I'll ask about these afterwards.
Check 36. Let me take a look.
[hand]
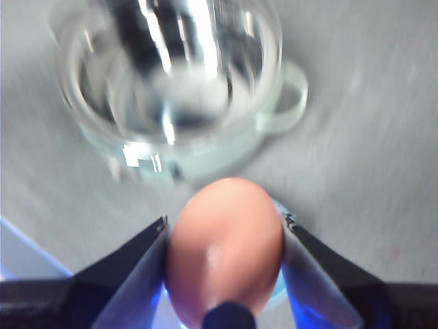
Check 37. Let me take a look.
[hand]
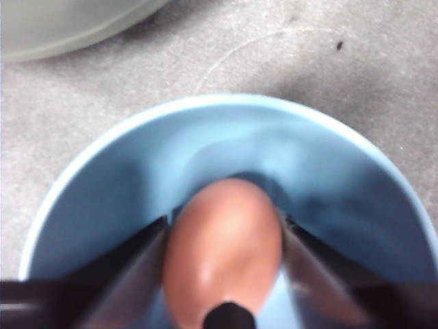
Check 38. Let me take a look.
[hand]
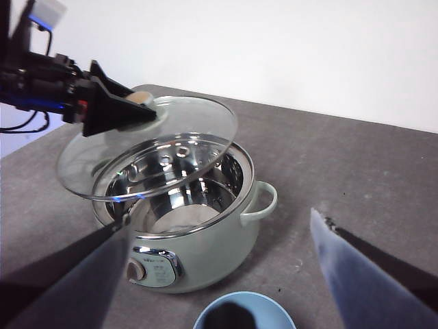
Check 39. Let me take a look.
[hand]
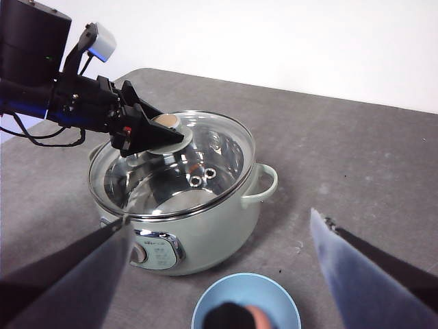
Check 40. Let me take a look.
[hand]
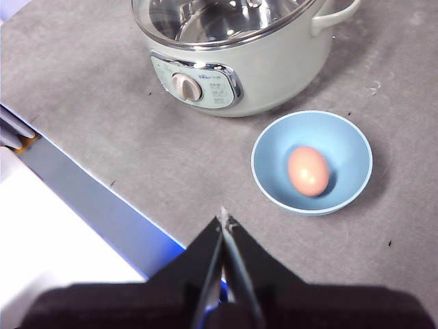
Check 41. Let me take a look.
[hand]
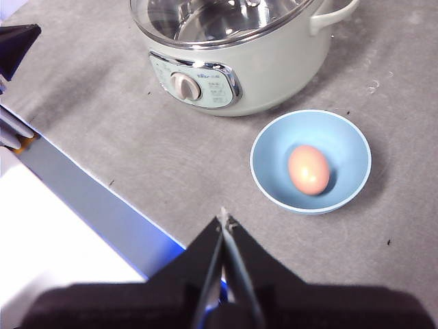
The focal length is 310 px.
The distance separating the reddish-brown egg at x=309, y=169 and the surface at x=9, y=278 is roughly 16.1 in.
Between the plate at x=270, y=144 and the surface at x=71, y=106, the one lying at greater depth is the surface at x=71, y=106.
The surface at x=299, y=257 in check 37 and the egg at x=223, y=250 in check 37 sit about 1.1 in from each other.
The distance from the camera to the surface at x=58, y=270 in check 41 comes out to 15.7 in.
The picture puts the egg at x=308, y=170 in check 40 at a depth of 13.0 in.
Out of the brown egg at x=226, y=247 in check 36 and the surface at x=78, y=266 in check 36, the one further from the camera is the surface at x=78, y=266 in check 36.
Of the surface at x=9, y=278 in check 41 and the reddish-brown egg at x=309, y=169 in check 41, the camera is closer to the reddish-brown egg at x=309, y=169 in check 41.
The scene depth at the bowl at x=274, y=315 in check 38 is 14.7 in.
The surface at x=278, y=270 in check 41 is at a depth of 3.4 in.
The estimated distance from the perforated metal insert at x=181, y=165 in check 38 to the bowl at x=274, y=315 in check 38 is 10.0 in.
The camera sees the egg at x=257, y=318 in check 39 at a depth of 14.9 in.
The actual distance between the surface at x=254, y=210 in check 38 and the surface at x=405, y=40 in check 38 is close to 20.0 in.
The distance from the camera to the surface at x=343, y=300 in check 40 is 2.2 in.
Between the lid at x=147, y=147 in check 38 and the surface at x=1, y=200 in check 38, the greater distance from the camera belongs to the surface at x=1, y=200 in check 38.
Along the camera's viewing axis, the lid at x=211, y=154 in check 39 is 20.7 in out.
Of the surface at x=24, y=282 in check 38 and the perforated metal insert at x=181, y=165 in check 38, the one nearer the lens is the surface at x=24, y=282 in check 38.
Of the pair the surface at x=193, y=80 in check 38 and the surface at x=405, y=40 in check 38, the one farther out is the surface at x=193, y=80 in check 38.
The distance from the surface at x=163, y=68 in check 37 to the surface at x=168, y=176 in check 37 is 2.2 in.
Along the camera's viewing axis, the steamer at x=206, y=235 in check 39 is 15.2 in out.
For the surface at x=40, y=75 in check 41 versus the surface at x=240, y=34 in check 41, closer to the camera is the surface at x=240, y=34 in check 41.
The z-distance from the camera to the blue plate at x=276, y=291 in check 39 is 14.6 in.
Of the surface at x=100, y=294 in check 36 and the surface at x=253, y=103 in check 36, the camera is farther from the surface at x=253, y=103 in check 36.
